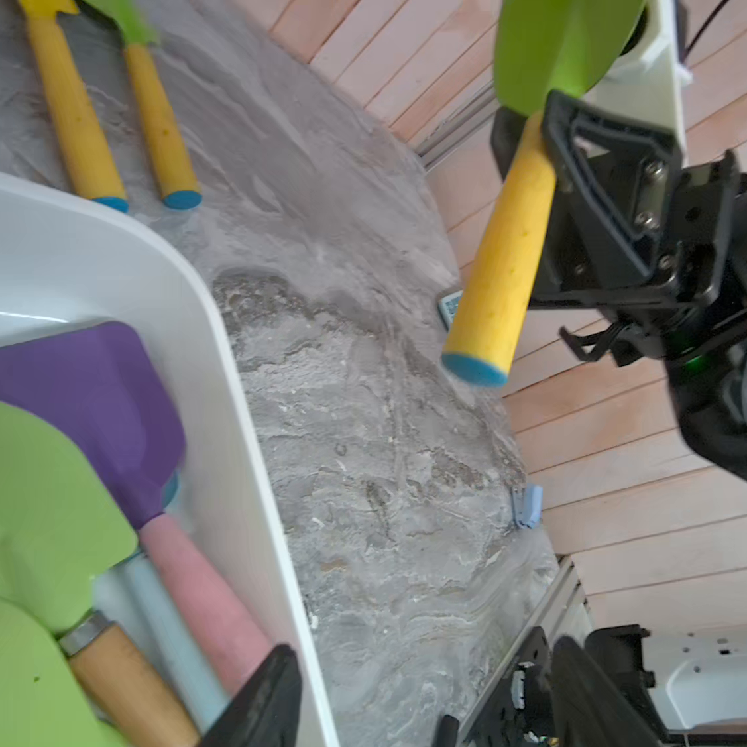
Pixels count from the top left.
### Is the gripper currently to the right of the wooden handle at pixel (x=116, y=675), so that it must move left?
Yes.

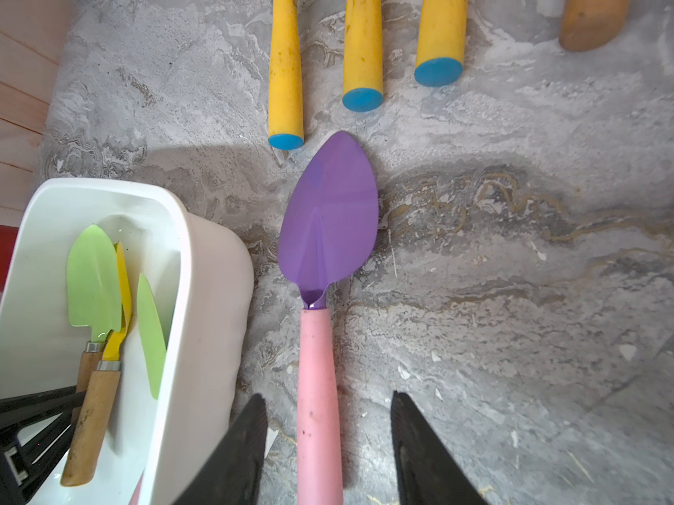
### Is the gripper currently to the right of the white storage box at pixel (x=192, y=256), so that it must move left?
Yes.

